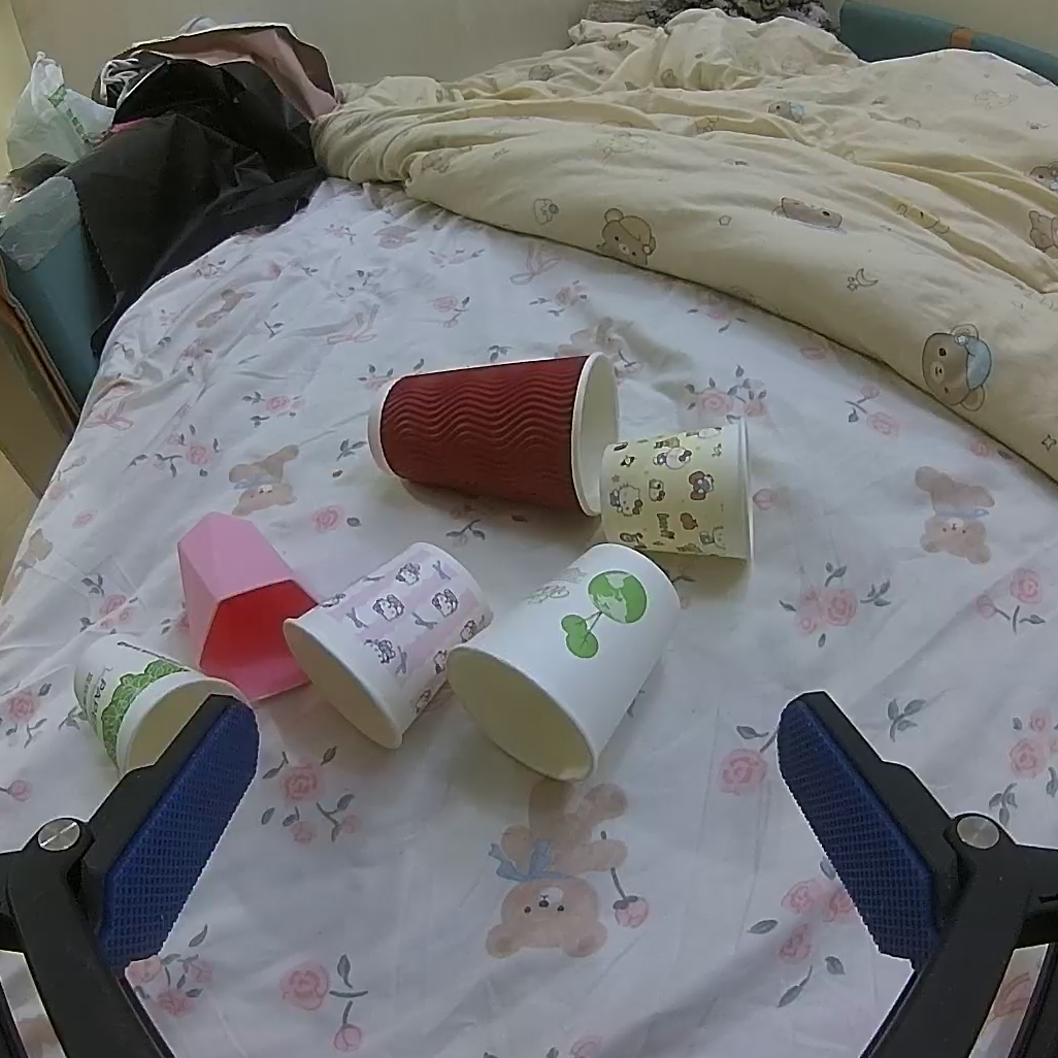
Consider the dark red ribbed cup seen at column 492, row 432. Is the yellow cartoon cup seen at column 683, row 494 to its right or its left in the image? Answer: Right
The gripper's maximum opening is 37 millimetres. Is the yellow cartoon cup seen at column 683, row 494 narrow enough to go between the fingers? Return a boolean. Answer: False
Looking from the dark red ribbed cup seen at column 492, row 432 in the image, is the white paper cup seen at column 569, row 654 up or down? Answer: Down
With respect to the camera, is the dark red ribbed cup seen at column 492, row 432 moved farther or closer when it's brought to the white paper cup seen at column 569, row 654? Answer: Closer
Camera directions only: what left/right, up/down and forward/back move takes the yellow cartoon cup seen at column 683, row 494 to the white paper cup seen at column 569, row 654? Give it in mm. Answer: Left by 57 millimetres, down by 58 millimetres, back by 63 millimetres
